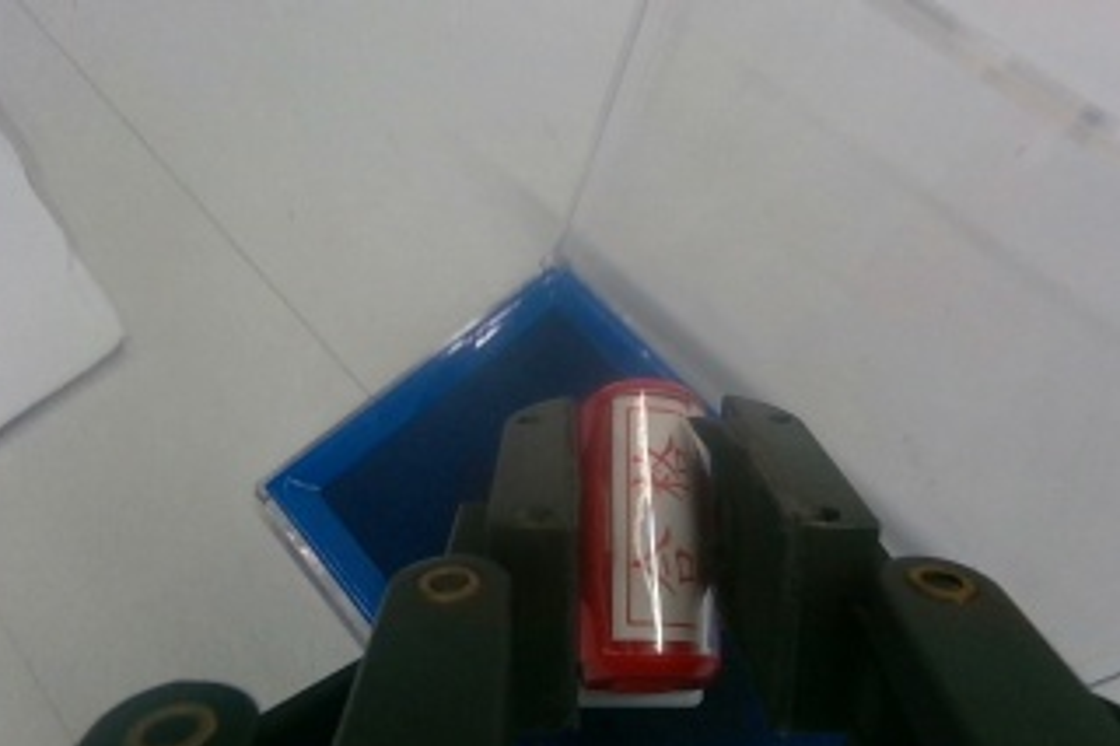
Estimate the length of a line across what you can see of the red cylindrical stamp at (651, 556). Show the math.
Physical size ≈ 3.8 cm
Edges: (651, 380), (651, 691)
Size in the image = 691 - 380 = 311 px
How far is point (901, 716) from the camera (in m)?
0.066
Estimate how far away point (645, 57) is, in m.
0.228
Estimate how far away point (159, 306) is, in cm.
19.4
